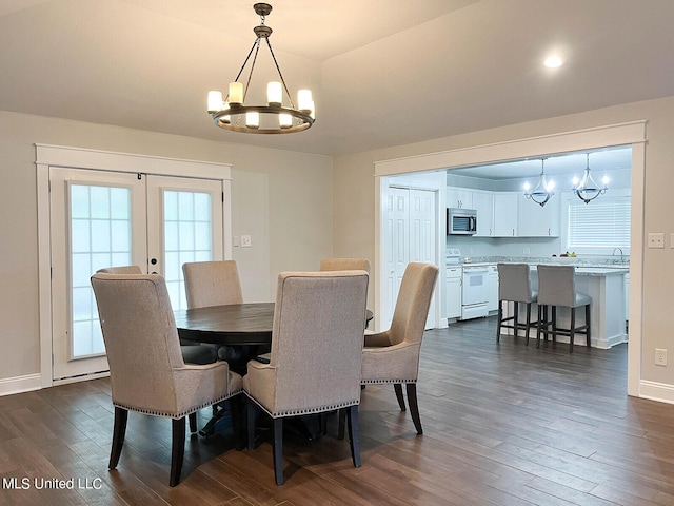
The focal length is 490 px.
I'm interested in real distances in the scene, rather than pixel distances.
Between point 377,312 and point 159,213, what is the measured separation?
274cm

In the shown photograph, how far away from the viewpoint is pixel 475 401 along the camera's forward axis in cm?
371

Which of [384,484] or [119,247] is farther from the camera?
[119,247]

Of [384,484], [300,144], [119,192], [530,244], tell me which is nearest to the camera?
[384,484]

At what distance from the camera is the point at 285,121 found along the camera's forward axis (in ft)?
9.90

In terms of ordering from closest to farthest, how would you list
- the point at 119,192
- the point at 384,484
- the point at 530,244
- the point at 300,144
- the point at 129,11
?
the point at 384,484 → the point at 129,11 → the point at 119,192 → the point at 300,144 → the point at 530,244

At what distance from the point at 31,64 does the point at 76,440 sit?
250 centimetres

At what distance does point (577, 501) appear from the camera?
7.51 feet

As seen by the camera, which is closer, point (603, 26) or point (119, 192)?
point (603, 26)

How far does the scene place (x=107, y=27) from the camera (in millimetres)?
3111

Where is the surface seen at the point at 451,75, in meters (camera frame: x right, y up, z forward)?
(0.88, 1.36, 3.79)

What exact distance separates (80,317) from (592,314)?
5368 millimetres

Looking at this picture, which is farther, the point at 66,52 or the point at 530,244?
the point at 530,244

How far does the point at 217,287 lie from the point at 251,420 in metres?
1.50

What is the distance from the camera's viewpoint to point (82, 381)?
4.39m

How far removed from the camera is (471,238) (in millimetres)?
8250

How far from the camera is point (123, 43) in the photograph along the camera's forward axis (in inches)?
130

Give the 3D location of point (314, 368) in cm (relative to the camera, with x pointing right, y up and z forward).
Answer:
(-11, -58, 246)

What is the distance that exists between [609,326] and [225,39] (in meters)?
4.99

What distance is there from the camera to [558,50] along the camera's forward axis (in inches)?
128

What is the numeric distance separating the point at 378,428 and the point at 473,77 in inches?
104

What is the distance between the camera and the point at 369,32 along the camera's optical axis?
332cm

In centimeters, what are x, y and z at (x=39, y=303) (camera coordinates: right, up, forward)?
(-252, -42, 417)
